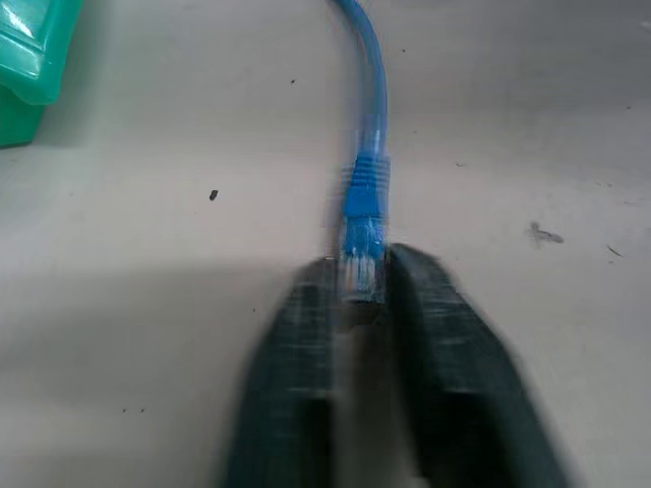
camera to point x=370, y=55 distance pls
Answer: 0.125 metres
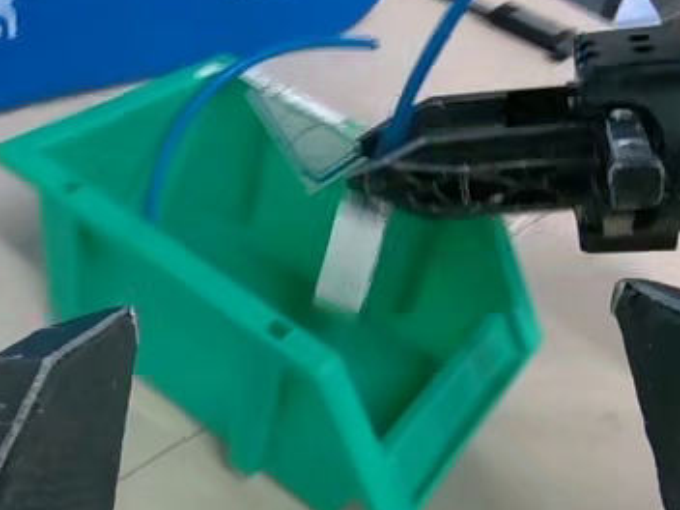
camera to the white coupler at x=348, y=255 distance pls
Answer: 0.256 metres
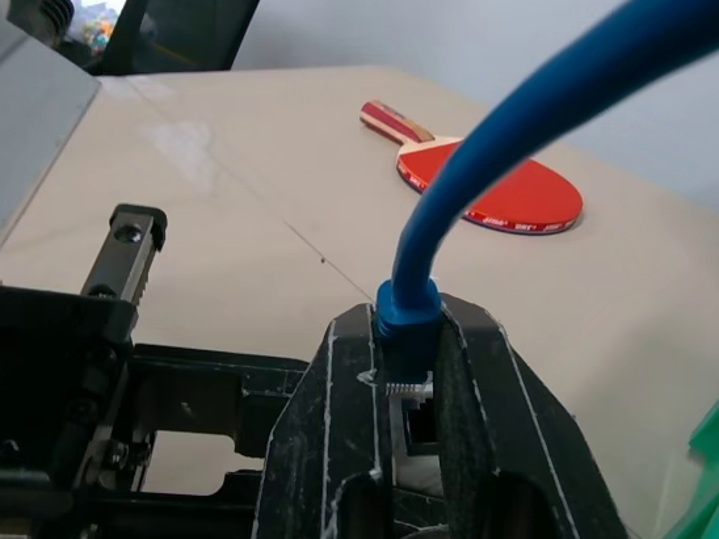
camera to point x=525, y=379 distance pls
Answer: 0.070 metres
